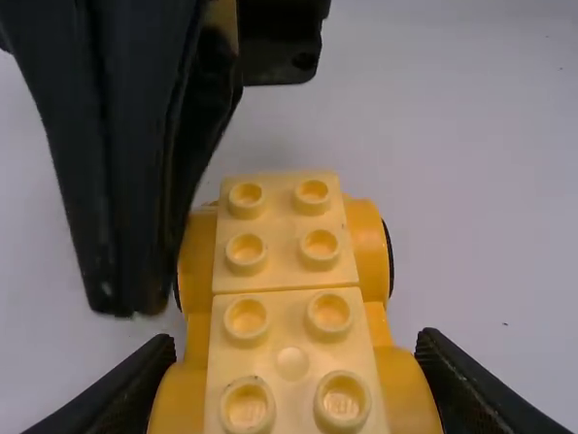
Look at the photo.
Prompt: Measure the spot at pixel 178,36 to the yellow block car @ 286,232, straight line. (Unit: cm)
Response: Approximately 4.6 cm.

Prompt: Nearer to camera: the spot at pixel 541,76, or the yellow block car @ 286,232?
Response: The nearer one is the yellow block car @ 286,232.

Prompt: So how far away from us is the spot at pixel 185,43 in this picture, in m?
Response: Depth: 0.064 m.

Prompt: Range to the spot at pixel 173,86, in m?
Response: Its depth is about 0.065 m.

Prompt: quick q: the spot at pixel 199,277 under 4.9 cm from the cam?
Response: Nope

